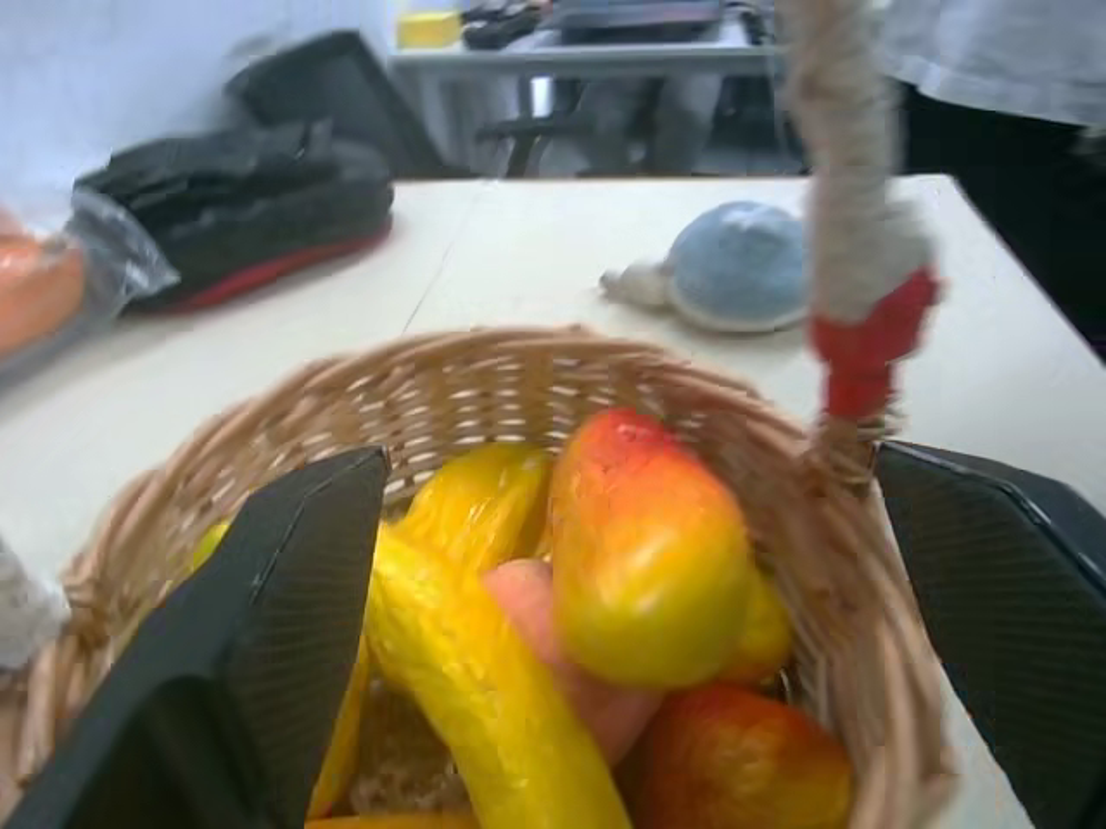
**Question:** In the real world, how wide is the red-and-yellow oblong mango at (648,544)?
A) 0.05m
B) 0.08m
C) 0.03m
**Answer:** A

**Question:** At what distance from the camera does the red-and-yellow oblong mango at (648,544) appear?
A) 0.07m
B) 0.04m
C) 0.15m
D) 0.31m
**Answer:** C

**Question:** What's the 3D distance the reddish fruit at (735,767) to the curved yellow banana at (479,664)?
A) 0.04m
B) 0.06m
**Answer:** B

